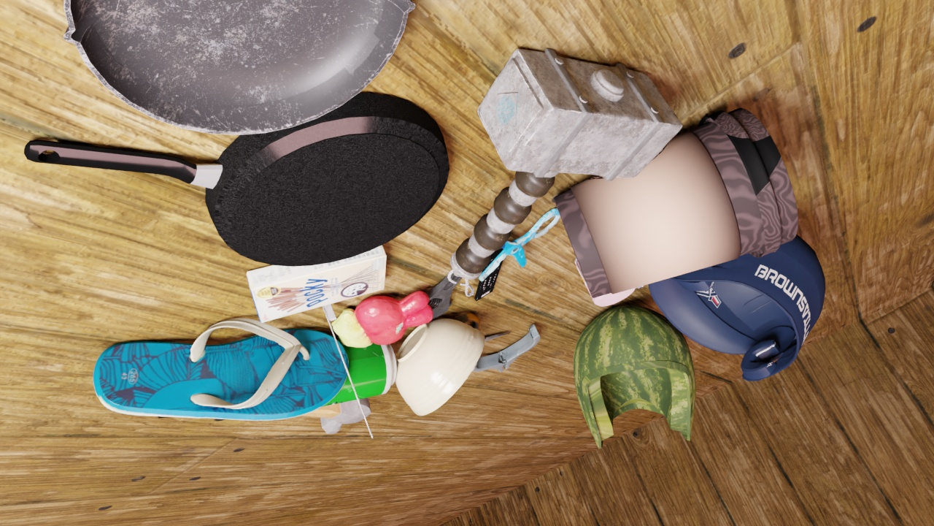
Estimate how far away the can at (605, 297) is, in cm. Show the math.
Opposite edges: (574, 261), (634, 291)
Physical size across the line of sight ≈ 9.9 cm
Size in pixels = √((634 - 574)² + (291 - 261)²) = 67 px
Focal length ≈ 670 px
Depth = focal length · physical size / size in pixels = 670 · 9.9 / 67 = 99.0 cm
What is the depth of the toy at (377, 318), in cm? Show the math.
Opposite edges: (333, 325), (433, 314)
Physical size across the line of sight ≈ 13.2 cm
Size in pixels = √((433 - 333)² + (325 - 314)²) = 101 px
Depth = focal length · physical size / size in pixels = 670 · 13.2 / 101 = 87.6 cm
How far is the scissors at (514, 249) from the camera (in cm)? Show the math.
Opposite edges: (479, 280), (557, 209)
Physical size across the line of sight ≈ 13.1 cm
Size in pixels = √((557 - 479)² + (280 - 209)²) = 105 px
Depth = focal length · physical size / size in pixels = 670 · 13.1 / 105 = 83.6 cm
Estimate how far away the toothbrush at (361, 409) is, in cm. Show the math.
Opposite edges: (329, 304), (346, 423)
Physical size across the line of sight ≈ 14.1 cm
Size in pixels = √((346 - 329)² + (423 - 304)²) = 120 px
Depth = focal length · physical size / size in pixels = 670 · 14.1 / 120 = 78.7 cm
